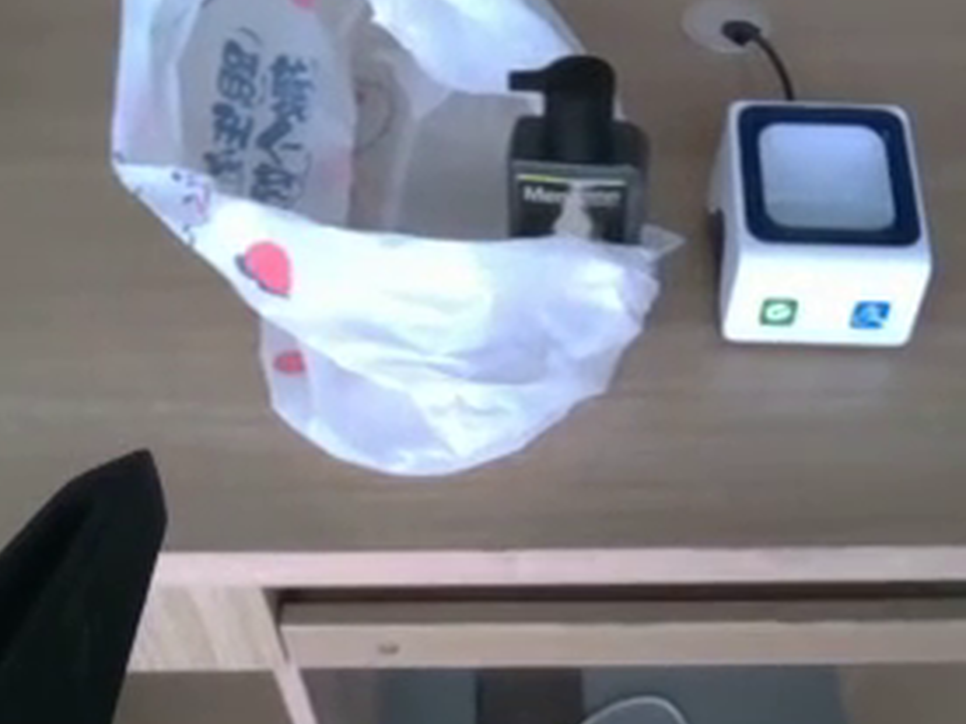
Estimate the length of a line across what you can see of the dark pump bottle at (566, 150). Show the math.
Real size ≈ 6.0 cm
Opposite edges: (512, 150), (645, 150)
Size in pixels = 645 - 512 = 133 px
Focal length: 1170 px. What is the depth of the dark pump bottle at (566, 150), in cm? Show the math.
Depth = focal length · real size / size in pixels = 1170 · 6.0 / 133 = 52.8 cm
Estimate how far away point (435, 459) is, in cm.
50.8
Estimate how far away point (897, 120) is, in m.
0.59
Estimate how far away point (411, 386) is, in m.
0.50
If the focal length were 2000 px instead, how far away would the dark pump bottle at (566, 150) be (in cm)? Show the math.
Depth = focal length · real size / size in pixels = 2000 · 6.0 / 133 = 90.2 cm
